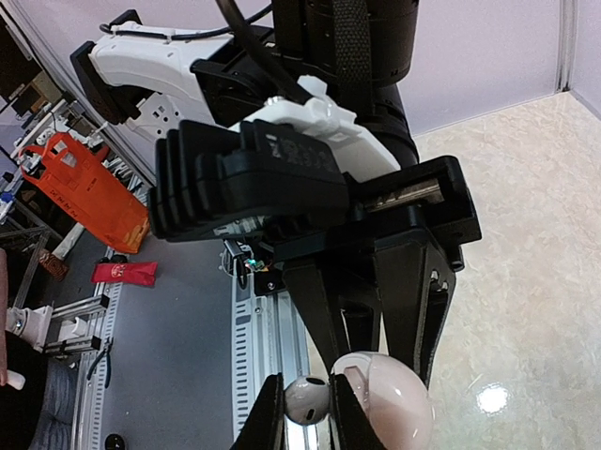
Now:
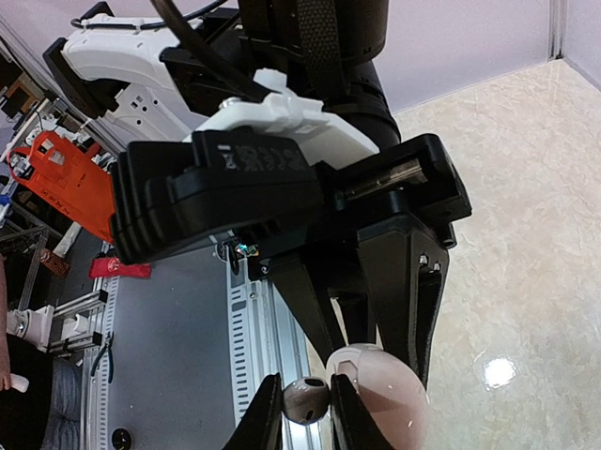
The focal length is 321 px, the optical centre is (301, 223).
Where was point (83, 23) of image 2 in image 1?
[112, 29]
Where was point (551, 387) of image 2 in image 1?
[548, 410]
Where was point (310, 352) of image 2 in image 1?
[312, 368]
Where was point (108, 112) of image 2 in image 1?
[130, 119]
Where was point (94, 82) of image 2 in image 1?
[118, 88]
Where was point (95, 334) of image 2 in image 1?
[94, 338]
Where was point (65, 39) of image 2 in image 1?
[93, 43]
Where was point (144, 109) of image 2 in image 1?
[165, 119]
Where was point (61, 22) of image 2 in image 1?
[88, 26]
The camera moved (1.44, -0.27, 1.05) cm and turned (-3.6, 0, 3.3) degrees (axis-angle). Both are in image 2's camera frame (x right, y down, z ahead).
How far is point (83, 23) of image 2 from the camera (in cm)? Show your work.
In image 1: (112, 29)
Lens distortion: too large to triangulate
Depth by eye ≈ 23.0 cm
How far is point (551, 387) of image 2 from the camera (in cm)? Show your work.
In image 1: (548, 410)
Lens distortion: too large to triangulate
Depth by eye ≈ 26.5 cm
